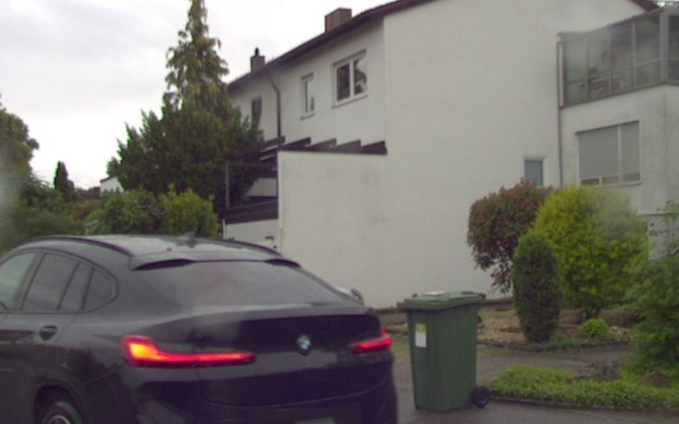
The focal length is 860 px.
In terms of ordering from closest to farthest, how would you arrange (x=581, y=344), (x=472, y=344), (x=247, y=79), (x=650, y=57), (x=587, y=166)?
(x=472, y=344), (x=581, y=344), (x=587, y=166), (x=650, y=57), (x=247, y=79)

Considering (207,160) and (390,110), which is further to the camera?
(207,160)

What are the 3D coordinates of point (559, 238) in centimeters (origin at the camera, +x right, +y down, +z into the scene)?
(380, 46, 1513)

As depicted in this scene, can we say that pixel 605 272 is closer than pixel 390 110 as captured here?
Yes

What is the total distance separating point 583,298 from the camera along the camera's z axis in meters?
15.1

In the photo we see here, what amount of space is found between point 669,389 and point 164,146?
18248 mm

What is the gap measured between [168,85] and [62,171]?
33.8 metres

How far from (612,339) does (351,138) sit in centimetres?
1163

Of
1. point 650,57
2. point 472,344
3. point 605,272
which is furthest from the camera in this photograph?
point 650,57

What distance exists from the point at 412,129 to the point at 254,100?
8.90 meters

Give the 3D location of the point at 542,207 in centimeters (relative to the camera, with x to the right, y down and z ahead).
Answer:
(392, -8, 1695)

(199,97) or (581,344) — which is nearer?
(581,344)

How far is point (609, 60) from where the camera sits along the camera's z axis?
2375cm

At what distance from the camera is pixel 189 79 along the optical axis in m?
27.5

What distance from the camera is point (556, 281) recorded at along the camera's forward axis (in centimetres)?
1332

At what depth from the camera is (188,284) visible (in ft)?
13.3

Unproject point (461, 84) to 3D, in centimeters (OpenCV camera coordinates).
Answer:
(327, -332, 2350)

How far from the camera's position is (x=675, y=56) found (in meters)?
22.4

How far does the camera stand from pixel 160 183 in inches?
966

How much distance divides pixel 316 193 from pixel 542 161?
7337 mm

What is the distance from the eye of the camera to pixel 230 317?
376 cm

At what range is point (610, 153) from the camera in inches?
935

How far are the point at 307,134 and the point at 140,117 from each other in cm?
507
